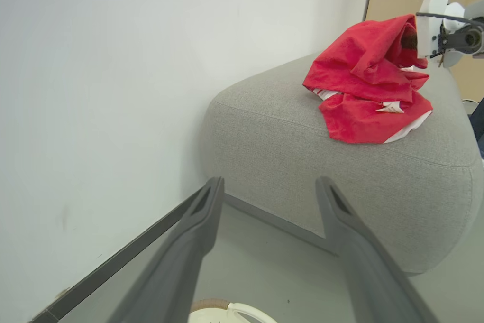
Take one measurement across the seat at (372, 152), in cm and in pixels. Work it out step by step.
Actual size ≈ 50.6 cm
Edges: (213, 98), (483, 190)
Size in pixels = √((483 - 213)² + (190 - 98)²) = 285 px
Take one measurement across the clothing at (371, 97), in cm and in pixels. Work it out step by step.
Actual size ≈ 18.4 cm
Edges: (351, 26), (385, 143)
Size in pixels = √((385 - 351)² + (143 - 26)²) = 122 px
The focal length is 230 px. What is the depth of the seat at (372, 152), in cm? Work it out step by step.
Depth = focal length · actual size / size in pixels = 230 · 50.6 / 285 = 40.8 cm
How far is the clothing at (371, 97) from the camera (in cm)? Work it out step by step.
Depth = focal length · actual size / size in pixels = 230 · 18.4 / 122 = 34.7 cm
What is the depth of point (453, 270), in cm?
52.8
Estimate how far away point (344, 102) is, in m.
0.358
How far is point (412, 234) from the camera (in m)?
0.356
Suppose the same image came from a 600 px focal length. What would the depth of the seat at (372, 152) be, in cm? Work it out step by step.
Depth = focal length · actual size / size in pixels = 600 · 50.6 / 285 = 106.5 cm
